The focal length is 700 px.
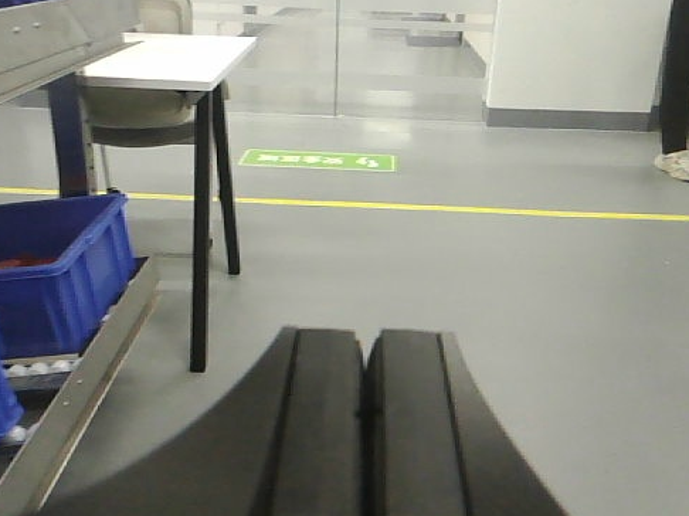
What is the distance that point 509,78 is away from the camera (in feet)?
12.510

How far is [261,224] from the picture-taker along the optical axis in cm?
258.5

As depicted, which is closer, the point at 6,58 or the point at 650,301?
the point at 6,58

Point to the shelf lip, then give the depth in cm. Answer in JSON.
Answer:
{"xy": [33, 46], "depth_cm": 88.9}

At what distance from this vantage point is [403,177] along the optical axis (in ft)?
10.207

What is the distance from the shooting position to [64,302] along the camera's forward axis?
119.0 cm

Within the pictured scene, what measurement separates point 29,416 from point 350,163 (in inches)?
91.86

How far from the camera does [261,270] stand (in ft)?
7.381

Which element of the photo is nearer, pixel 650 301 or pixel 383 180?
pixel 650 301

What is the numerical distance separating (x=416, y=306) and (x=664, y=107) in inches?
76.37

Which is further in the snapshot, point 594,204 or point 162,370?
point 594,204

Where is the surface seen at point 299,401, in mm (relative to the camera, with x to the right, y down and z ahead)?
(-6, 20, 98)

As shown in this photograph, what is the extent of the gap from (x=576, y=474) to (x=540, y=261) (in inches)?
40.96

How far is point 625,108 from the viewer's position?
3.835m

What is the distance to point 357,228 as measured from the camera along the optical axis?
256.7 centimetres

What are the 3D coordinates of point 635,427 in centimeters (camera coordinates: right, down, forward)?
(65.4, 37.9, 158.7)

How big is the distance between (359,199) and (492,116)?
1394 mm

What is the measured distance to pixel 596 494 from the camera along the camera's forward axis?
4.575 feet
